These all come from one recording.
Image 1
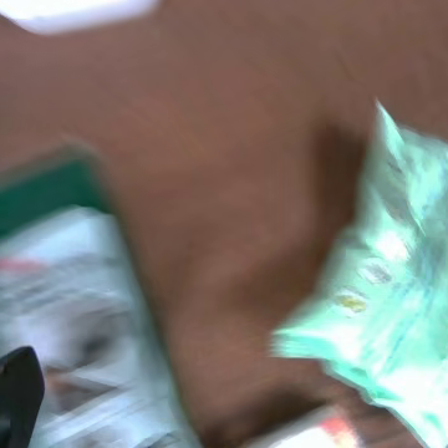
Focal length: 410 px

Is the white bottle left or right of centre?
left

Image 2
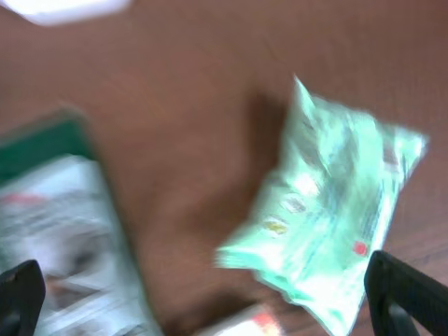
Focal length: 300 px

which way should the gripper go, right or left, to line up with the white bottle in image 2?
left

